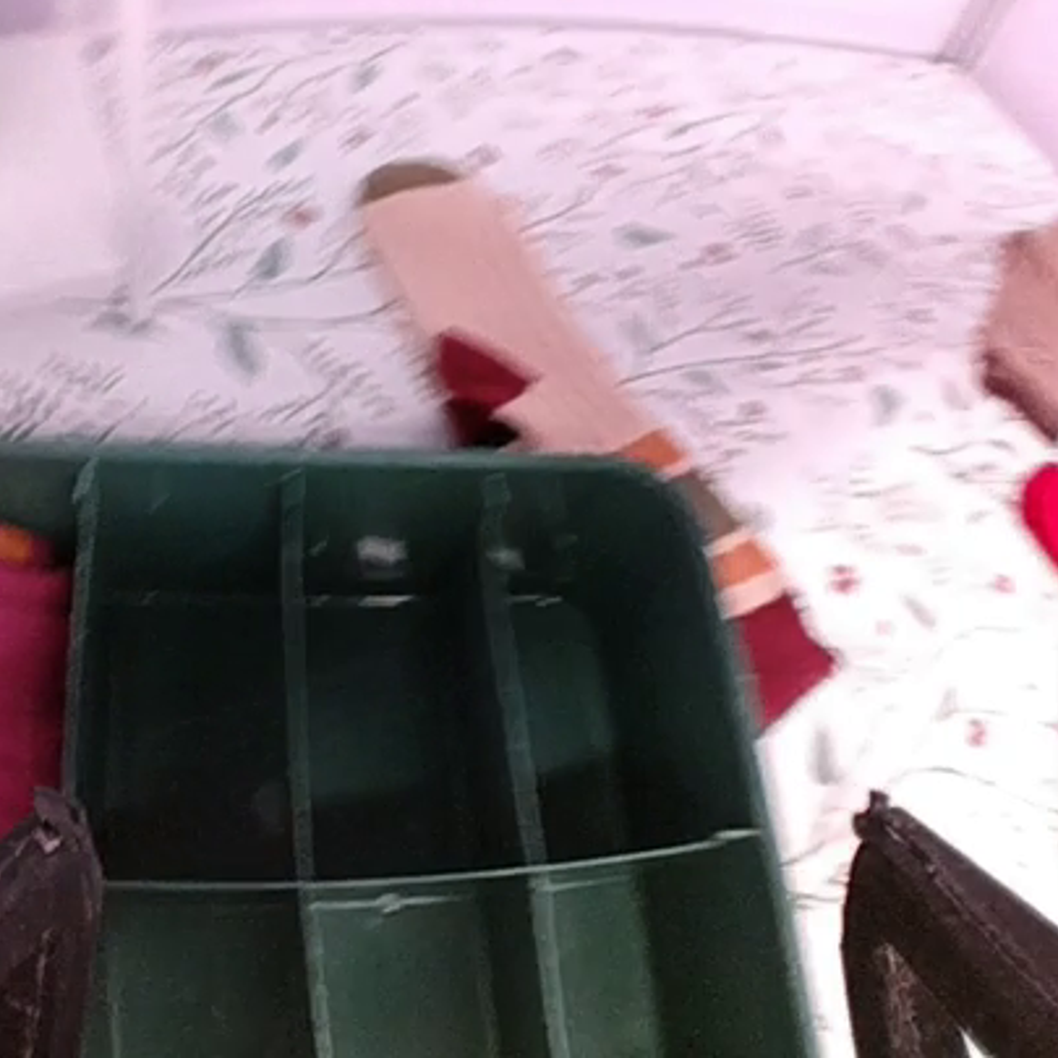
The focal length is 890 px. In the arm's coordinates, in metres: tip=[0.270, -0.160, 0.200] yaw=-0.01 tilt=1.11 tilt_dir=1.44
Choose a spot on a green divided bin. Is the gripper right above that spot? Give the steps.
Green divided bin: at (411, 764)
Going straight down, the gripper lands at: (322, 948)
Offset right in the image ~ 0.026 m
Offset up in the image ~ 0.064 m
Image right, in the arm's axes = (cos(yaw), sin(yaw)) = (cos(-0.01), sin(-0.01)) = (1.000, -0.010)
Image up, in the arm's axes = (-sin(yaw), cos(yaw)) = (0.010, 1.000)
Move = offset right * image right + offset up * image up = 0.026 * (1.000, -0.010) + 0.064 * (0.010, 1.000) = (0.027, 0.064) m
Target = tip + move = (0.270, -0.160) + (0.027, 0.064) = (0.297, -0.096) m
Length of the move = sqrt(0.027**2 + 0.064**2) = 0.069 m
Lined up (within 0.02 m)? 0.069 >= 0.02, so no
